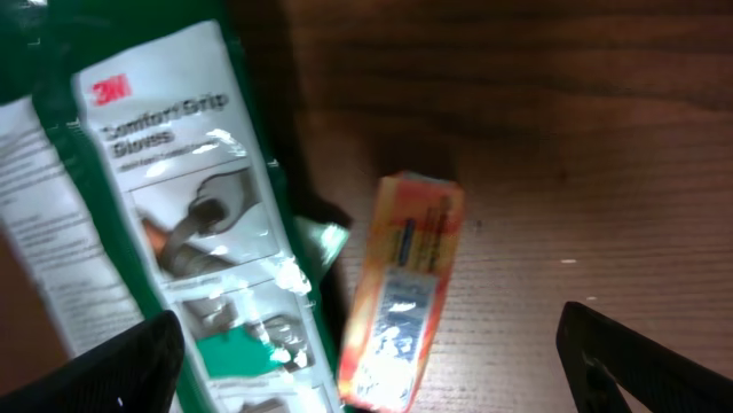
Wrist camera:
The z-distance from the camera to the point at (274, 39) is 164 mm.
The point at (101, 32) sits 139 mm from the camera.
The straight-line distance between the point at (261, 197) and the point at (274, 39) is 74 mm.
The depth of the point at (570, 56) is 143 mm.
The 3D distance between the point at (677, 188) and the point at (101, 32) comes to 228 mm.
